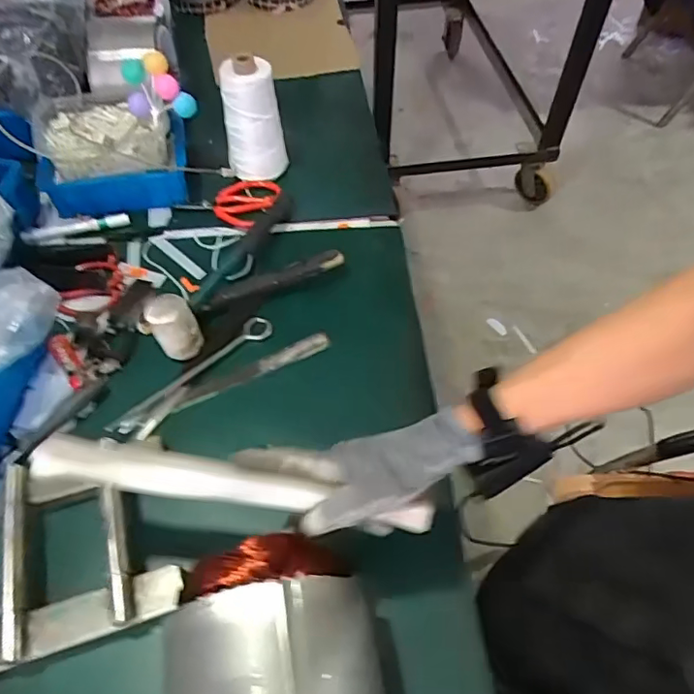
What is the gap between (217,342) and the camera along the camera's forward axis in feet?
2.206

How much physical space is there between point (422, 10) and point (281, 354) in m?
1.680

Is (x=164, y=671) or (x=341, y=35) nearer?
(x=164, y=671)

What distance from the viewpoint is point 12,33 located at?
2.247 ft

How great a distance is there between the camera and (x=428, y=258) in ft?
5.452

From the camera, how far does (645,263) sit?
1.906m

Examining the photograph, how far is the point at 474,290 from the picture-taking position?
166.5cm

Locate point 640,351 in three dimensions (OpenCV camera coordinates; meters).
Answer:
(0.193, 0.003, 0.362)

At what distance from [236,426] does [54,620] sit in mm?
249

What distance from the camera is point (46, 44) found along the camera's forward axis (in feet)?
2.280

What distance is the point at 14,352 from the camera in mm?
555

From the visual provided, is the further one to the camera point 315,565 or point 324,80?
point 324,80

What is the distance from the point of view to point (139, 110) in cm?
71.7

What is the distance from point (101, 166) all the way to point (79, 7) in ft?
0.766

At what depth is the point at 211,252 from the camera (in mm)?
736

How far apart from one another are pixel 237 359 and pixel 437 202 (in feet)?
4.207

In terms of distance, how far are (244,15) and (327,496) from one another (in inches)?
39.51

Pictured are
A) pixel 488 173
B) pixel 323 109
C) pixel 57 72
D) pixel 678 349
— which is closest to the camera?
pixel 678 349

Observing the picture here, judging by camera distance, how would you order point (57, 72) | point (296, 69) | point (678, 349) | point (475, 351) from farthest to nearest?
point (475, 351), point (296, 69), point (57, 72), point (678, 349)

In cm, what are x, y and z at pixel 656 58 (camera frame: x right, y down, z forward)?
(132.6, -123.4, 236.1)

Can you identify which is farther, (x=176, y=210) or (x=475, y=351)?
(x=475, y=351)

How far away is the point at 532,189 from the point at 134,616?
65.97 inches

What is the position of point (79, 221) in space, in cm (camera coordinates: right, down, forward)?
(-37.3, -17.6, 77.1)
